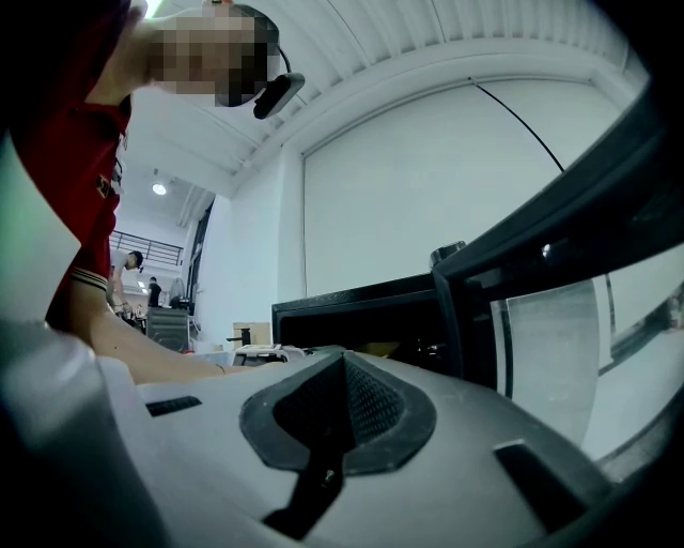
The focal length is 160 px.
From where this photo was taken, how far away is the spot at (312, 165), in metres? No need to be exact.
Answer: The depth is 1.42 m.
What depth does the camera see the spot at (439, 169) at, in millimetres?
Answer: Around 787 mm.
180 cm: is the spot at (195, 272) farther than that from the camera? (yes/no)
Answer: yes
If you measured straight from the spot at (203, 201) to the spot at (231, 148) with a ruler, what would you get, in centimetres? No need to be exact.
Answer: ~441 cm
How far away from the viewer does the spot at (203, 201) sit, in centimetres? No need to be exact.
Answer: Its depth is about 422 cm.
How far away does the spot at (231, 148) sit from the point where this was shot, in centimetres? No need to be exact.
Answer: Estimated at 150 cm.
